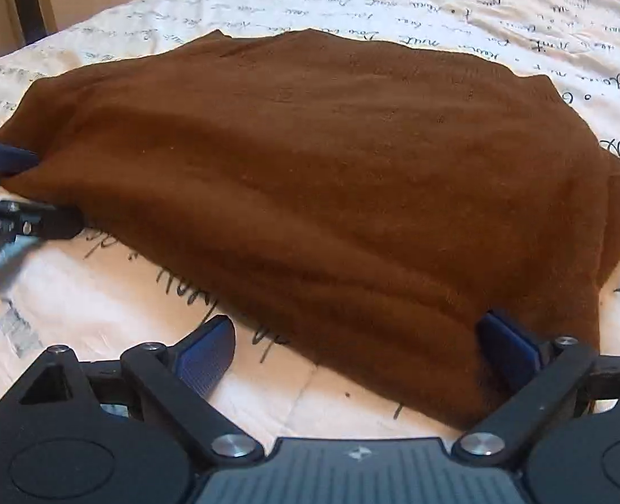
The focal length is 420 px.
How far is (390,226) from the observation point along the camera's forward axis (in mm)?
169

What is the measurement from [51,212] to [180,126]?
9.0 cm

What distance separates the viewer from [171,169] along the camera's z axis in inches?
8.23

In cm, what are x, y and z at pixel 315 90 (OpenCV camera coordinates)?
(0.2, -10.8, 26.9)

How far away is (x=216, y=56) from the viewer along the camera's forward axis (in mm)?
343

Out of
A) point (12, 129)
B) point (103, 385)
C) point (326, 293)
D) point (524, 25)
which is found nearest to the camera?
point (103, 385)

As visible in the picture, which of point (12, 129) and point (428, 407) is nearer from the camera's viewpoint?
point (428, 407)

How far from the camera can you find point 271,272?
158mm

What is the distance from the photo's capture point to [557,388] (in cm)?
7.1

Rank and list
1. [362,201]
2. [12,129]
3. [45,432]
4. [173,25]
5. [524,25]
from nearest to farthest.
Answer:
[45,432] → [362,201] → [12,129] → [524,25] → [173,25]

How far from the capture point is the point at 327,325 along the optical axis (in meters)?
0.146

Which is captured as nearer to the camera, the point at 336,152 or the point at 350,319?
the point at 350,319

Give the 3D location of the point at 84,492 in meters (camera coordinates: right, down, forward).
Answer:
(-0.032, 0.033, 0.045)

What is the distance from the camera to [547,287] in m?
0.137

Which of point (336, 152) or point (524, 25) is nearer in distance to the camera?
point (336, 152)

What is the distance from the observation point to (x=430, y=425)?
12.1 cm

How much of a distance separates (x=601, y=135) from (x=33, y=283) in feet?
1.128

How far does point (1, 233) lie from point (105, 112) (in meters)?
0.121

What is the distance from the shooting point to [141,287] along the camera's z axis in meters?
0.174

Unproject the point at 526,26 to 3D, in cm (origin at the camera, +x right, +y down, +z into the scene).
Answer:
(24.9, -26.5, 39.6)

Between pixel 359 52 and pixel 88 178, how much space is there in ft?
0.765

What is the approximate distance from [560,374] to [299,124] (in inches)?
7.32

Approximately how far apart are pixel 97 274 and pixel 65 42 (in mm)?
535
